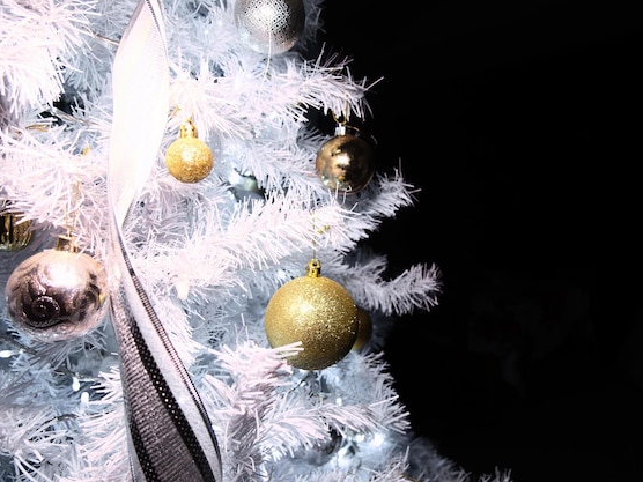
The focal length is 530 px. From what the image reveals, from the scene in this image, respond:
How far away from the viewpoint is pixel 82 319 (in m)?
0.40

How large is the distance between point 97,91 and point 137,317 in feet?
1.29

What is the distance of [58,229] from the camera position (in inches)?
17.7

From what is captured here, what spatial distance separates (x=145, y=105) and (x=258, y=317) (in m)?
0.42

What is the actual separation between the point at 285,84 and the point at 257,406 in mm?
366

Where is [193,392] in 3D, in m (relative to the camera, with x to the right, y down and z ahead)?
(-0.08, 0.10, 0.34)

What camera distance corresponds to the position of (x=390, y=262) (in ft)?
3.61

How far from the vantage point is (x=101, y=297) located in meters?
0.41

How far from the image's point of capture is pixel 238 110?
1.82 ft

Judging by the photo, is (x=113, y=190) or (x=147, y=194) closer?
(x=113, y=190)

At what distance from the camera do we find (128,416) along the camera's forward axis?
1.10 ft

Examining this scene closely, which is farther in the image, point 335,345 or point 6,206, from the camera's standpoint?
point 335,345

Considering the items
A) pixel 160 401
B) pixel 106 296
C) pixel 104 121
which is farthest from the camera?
pixel 104 121

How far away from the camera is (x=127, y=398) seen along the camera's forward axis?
0.33 metres

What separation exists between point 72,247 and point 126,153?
0.09 metres

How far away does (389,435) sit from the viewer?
0.84 meters

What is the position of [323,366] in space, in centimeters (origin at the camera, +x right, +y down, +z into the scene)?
(0, 13, 56)

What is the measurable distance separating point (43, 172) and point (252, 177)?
43 centimetres

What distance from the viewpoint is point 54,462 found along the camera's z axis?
485 mm

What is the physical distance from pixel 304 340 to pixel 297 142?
14.5 inches

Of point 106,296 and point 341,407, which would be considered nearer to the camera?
point 106,296

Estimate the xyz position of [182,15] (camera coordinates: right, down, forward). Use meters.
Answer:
(-0.18, -0.29, 0.67)

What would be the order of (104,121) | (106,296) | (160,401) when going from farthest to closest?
(104,121) > (106,296) > (160,401)
